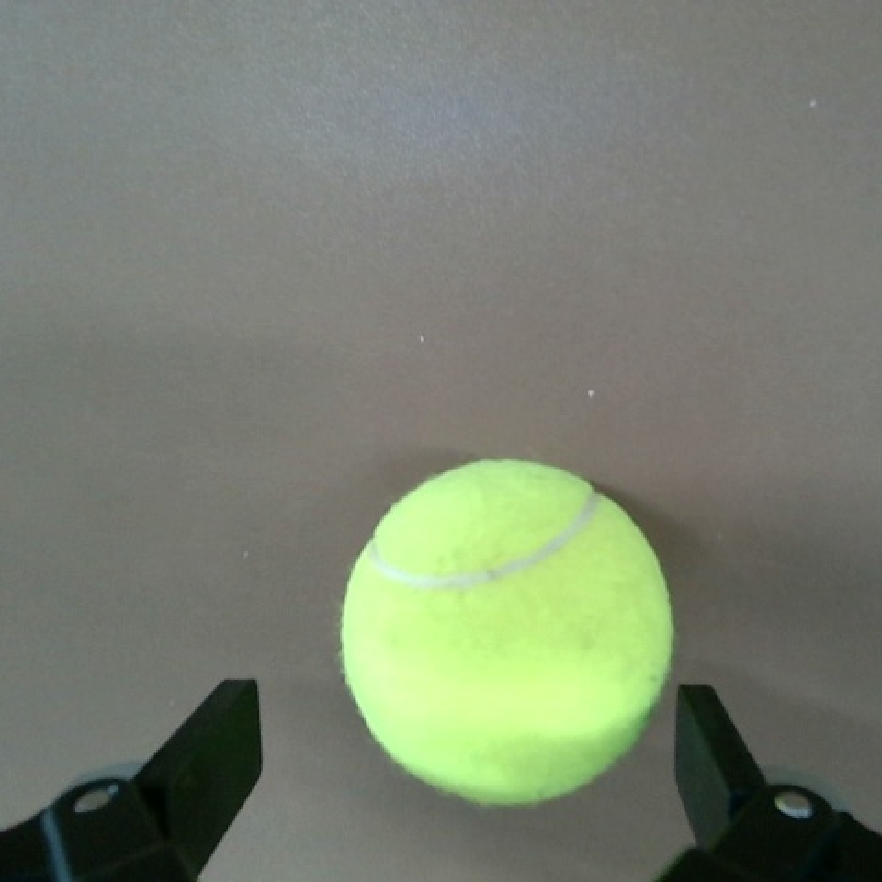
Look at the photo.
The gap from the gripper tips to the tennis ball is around 3cm.
